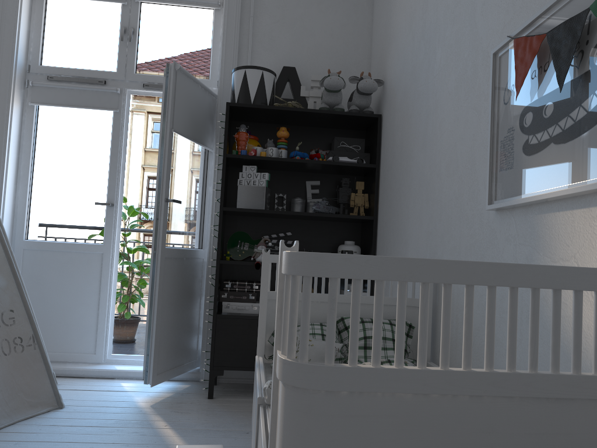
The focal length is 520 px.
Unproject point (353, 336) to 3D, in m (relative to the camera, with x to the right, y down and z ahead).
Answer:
(0.07, 0.14, 0.67)

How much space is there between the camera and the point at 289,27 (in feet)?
11.3

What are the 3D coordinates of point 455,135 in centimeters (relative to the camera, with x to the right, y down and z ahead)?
(58, -34, 191)

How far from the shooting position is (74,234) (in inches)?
133

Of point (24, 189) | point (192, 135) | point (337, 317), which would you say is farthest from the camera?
point (24, 189)

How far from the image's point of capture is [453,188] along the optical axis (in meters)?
1.90

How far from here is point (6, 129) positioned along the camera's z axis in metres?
3.20

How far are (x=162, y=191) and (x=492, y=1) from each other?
1.91 meters

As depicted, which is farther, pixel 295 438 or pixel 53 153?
pixel 53 153

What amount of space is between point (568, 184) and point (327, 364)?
0.80 meters

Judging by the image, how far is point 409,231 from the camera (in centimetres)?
240

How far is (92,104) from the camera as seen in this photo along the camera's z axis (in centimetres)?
340

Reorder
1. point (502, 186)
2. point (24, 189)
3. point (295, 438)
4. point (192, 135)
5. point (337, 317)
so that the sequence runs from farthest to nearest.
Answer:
point (24, 189), point (192, 135), point (337, 317), point (502, 186), point (295, 438)

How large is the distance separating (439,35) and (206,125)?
1654 millimetres

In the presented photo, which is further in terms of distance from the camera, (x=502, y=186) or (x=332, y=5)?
(x=332, y=5)

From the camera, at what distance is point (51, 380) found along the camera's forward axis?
2.56 metres

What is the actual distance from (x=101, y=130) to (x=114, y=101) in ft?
0.70

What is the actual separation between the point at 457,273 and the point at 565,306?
652 mm

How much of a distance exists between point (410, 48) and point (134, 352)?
2901 millimetres

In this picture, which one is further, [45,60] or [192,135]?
[45,60]

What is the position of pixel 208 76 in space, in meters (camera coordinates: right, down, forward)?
(-0.61, -1.03, 3.50)

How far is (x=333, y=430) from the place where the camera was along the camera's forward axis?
2.18ft

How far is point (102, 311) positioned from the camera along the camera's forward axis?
334 centimetres
